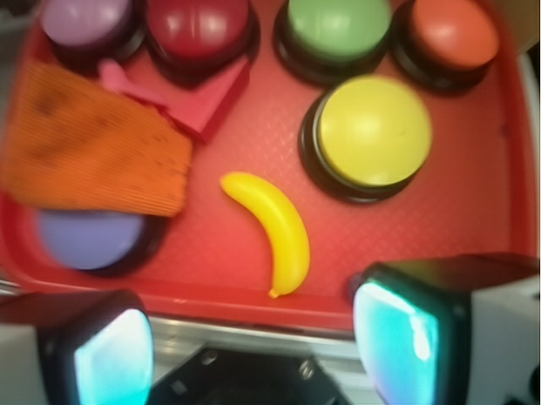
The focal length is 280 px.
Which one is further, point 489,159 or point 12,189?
point 489,159

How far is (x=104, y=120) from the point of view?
0.151 meters

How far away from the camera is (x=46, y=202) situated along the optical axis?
14.7 centimetres

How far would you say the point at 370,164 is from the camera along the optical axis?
0.168 meters

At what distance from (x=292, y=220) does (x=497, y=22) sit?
249 mm

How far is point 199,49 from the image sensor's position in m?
0.183

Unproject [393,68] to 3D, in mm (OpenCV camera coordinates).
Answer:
(107, -108, 210)

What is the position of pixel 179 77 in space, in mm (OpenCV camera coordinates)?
(-57, -95, 200)

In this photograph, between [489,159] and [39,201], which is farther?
[489,159]

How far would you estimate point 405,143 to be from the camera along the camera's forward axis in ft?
0.552

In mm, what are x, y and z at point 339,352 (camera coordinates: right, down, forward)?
(54, 96, 180)

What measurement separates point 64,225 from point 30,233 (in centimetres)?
6.7

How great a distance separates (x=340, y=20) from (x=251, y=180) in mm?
126

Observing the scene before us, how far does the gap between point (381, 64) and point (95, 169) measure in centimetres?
21.6

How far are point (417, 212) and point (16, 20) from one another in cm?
39.4

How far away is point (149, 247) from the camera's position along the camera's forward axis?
0.188 metres

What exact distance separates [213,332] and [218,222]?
7.4 centimetres

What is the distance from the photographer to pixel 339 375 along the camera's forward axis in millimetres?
176

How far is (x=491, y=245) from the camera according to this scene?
0.198 metres

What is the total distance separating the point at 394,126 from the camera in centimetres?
16.9

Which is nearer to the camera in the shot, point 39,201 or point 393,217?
point 39,201
